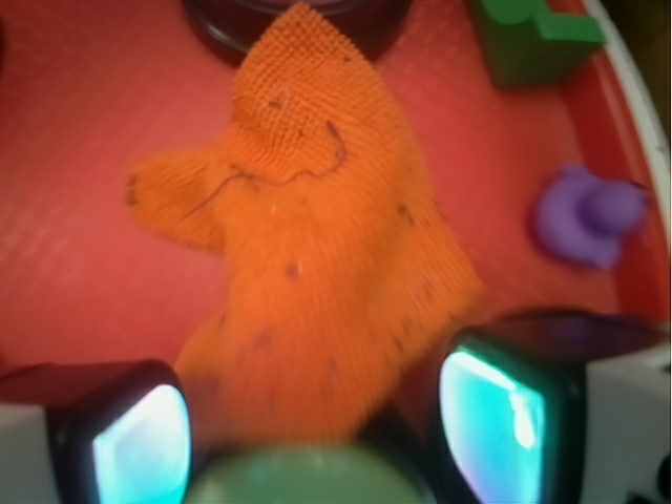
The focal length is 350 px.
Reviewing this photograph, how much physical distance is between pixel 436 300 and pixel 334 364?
42mm

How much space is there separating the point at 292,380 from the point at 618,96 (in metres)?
0.153

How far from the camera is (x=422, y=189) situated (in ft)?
0.338

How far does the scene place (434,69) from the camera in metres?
0.126

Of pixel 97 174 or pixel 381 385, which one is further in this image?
pixel 97 174

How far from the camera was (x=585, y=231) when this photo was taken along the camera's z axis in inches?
4.33

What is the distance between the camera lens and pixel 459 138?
0.124 m

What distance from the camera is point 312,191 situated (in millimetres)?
85

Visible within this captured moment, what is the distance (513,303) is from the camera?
0.119 metres

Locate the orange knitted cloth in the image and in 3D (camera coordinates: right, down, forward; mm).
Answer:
(315, 263), at (-1, 1, 73)

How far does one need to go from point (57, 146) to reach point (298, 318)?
10.8 cm

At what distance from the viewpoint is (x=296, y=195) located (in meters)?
0.084

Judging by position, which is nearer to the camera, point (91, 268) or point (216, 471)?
point (216, 471)

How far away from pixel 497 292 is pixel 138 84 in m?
0.145

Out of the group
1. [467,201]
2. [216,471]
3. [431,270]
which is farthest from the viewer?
[467,201]

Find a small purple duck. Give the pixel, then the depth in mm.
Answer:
[589,215], 107 mm

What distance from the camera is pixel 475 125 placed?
0.409 ft

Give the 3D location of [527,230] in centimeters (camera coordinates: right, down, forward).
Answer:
(7.5, -1.0, 12.2)

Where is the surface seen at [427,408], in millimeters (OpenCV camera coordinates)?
(36, 50, 112)

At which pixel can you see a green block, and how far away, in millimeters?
[531,36], 106 millimeters
